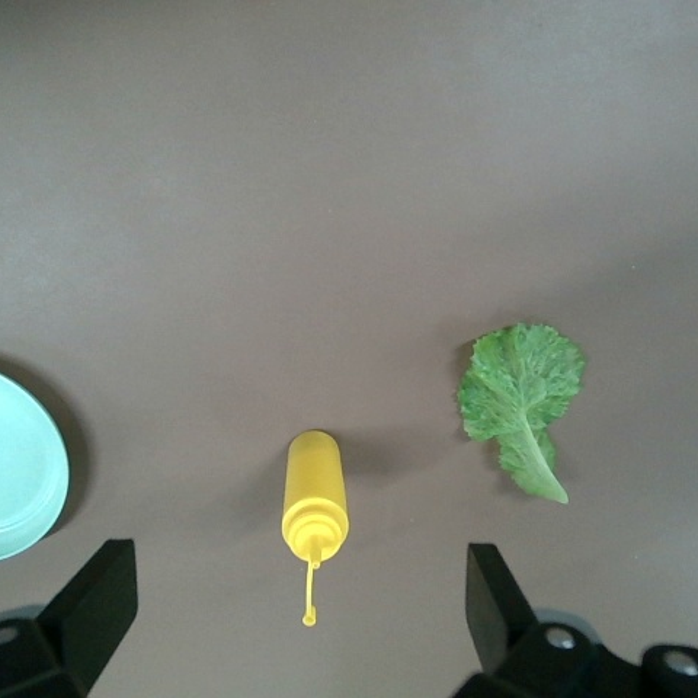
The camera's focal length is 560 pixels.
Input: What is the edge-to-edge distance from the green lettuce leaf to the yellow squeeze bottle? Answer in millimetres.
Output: 117
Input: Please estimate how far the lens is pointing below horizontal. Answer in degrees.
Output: 76
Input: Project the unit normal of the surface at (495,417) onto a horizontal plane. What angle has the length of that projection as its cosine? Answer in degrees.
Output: 64
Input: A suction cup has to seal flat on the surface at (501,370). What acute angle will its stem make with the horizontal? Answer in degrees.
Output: 72
